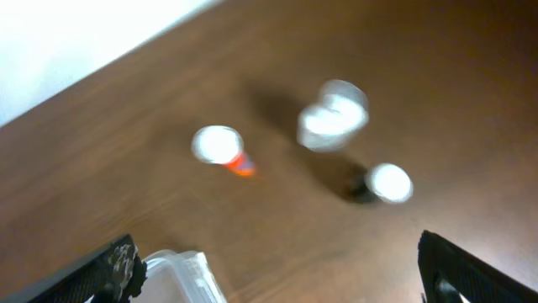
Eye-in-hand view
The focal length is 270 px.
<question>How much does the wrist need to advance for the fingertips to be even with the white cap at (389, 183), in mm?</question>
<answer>141</answer>
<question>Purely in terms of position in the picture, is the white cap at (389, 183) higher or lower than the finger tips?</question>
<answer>higher</answer>
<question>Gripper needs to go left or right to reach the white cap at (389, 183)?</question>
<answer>right</answer>
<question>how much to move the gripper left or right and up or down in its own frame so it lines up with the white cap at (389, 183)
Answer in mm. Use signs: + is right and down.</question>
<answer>111, 59</answer>
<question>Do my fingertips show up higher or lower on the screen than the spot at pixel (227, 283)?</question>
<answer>higher</answer>
